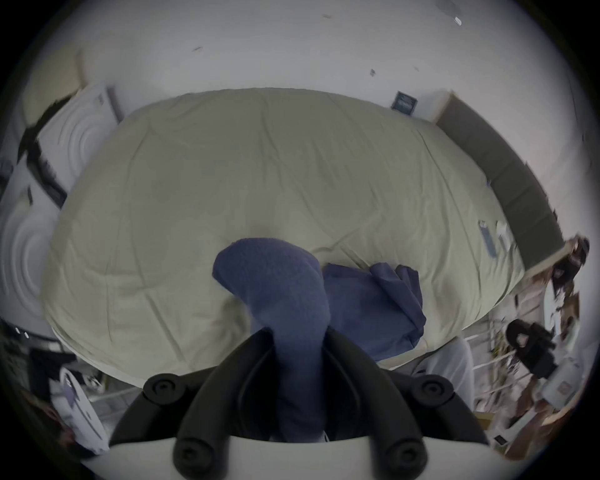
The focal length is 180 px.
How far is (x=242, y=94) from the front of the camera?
0.597 metres

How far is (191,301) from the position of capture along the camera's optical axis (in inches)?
9.18

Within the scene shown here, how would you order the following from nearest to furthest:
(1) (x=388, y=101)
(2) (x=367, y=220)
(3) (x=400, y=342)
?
(3) (x=400, y=342) → (2) (x=367, y=220) → (1) (x=388, y=101)

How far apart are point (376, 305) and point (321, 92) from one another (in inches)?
36.25

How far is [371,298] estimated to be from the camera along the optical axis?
219mm

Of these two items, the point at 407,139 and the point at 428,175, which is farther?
the point at 407,139

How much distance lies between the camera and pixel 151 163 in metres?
0.354

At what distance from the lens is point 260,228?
29.7 centimetres

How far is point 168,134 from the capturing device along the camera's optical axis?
0.420 m

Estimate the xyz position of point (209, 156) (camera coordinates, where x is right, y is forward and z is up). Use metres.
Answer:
(-0.223, 0.371, 0.207)

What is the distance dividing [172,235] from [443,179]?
2.466ft

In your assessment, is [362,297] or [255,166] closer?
[362,297]

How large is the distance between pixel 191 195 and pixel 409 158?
61.1 cm

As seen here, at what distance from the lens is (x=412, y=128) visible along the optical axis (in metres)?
0.584

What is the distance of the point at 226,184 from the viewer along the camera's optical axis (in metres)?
0.334

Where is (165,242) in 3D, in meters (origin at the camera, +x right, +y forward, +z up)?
(-0.249, 0.269, -0.003)

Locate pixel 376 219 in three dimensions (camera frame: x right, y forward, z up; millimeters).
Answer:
(152, 332, 43)

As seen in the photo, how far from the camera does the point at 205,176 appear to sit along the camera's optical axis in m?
0.341

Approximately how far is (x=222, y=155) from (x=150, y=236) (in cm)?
24.8

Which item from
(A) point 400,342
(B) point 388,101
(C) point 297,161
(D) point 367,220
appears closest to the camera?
(A) point 400,342

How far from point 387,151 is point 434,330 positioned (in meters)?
0.485

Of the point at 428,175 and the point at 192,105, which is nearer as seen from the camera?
the point at 428,175

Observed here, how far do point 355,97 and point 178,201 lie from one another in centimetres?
91.7
